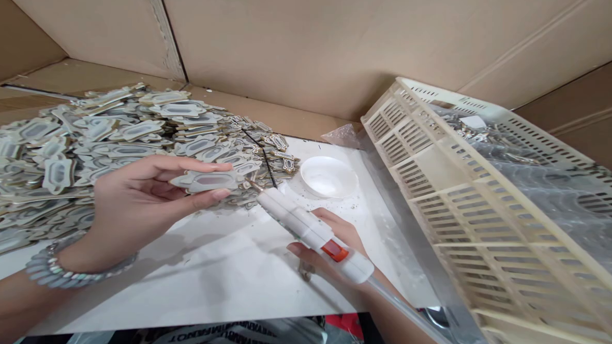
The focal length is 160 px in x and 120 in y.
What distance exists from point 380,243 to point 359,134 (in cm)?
37.1

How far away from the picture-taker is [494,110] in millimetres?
481

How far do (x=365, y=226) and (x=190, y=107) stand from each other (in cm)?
37.9

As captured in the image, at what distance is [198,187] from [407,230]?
379mm

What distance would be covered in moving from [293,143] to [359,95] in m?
0.273

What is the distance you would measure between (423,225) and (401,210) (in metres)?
0.081

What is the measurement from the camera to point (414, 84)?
0.398 metres

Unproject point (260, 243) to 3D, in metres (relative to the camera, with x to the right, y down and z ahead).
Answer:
(-0.067, 0.138, 0.231)

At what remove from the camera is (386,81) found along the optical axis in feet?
1.459

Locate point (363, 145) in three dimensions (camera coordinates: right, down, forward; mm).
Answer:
(160, -98, 471)

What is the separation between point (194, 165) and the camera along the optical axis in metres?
0.118

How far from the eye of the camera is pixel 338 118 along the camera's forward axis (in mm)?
549

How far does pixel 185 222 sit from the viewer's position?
0.709 ft

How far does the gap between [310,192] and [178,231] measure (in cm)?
21.8

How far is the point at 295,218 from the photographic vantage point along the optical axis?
0.122 meters

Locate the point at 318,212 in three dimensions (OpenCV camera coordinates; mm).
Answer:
(14, 64, 197)

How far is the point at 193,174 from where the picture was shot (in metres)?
0.119

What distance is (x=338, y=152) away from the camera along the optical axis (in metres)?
0.429
